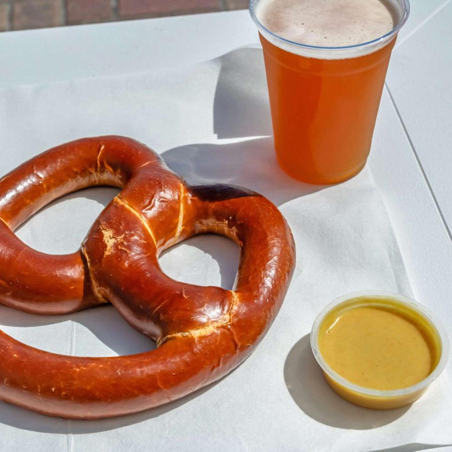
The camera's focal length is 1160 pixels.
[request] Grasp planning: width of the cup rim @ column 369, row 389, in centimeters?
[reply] approx. 6.4 centimeters
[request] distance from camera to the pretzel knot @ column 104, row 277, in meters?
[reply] approx. 0.567 meters
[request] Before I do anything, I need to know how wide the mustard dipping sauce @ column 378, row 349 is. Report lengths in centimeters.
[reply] approx. 5.8 centimeters
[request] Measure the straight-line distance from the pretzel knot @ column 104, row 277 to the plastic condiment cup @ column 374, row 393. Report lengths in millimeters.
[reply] approx. 142 millimeters
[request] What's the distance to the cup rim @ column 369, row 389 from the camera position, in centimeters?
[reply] approx. 52.2 centimeters
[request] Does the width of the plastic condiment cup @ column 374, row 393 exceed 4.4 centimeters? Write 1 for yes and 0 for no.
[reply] 1
